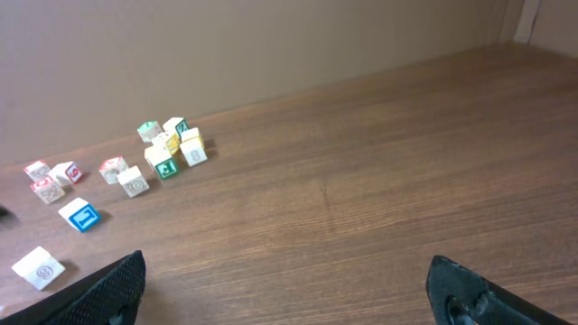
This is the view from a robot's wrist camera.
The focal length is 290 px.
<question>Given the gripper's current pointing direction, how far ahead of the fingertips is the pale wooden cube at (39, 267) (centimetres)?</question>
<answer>about 16.8 cm</answer>
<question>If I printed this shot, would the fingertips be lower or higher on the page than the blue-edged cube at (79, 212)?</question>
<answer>lower</answer>
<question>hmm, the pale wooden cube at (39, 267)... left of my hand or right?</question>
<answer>left</answer>
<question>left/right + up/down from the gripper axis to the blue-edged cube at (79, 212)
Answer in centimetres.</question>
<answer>left 27.5 cm, down 14.8 cm</answer>
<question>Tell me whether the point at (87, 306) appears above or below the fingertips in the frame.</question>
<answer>below</answer>
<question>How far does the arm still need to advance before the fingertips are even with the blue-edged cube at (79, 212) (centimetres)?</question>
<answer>about 24.6 cm</answer>
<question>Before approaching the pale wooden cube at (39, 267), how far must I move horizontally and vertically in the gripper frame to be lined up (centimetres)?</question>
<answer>left 27.2 cm, down 16.7 cm</answer>
